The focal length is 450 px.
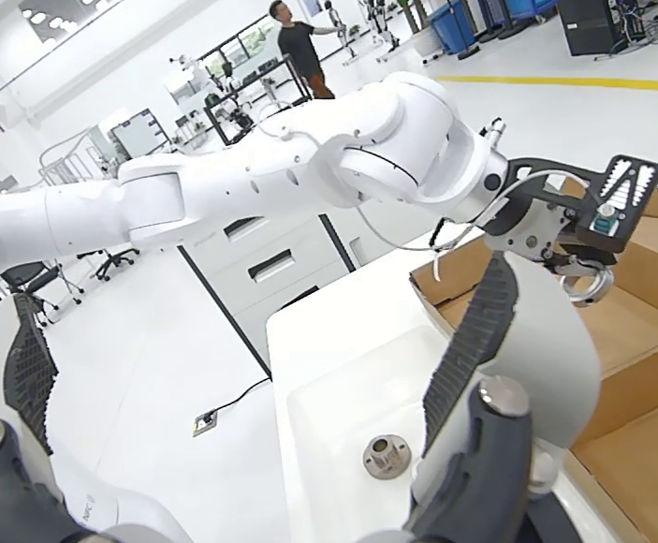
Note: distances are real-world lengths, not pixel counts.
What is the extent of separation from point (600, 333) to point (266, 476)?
4.113 feet

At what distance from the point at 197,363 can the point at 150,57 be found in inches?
202.06

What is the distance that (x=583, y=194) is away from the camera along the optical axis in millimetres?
381

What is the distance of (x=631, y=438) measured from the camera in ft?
1.44

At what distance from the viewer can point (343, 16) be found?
19.828 ft

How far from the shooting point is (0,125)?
5.69m

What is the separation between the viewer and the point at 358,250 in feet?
3.89

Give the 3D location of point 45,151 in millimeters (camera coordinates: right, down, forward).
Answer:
(-3943, -1654, 5744)

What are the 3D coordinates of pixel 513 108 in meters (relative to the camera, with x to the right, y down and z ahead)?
(1.269, -1.146, 3.315)

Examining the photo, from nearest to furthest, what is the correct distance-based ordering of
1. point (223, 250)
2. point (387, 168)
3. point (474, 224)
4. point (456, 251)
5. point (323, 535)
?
point (387, 168) → point (474, 224) → point (323, 535) → point (456, 251) → point (223, 250)

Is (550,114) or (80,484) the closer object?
(80,484)

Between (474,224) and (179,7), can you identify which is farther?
(179,7)

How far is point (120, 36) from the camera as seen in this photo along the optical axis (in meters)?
5.66

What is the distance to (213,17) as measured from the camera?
5.84m

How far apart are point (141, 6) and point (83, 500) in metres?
6.80

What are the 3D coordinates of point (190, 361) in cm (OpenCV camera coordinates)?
(-79.3, 50.7, 243.7)

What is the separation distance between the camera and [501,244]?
1.473 ft

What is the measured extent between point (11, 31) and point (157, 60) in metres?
1.97

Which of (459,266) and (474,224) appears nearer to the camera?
(474,224)

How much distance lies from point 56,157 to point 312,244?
6.06 m

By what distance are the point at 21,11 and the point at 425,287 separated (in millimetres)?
7215

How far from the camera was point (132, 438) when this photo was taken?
2079 mm

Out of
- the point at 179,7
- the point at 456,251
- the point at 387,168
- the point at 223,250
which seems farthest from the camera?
the point at 179,7
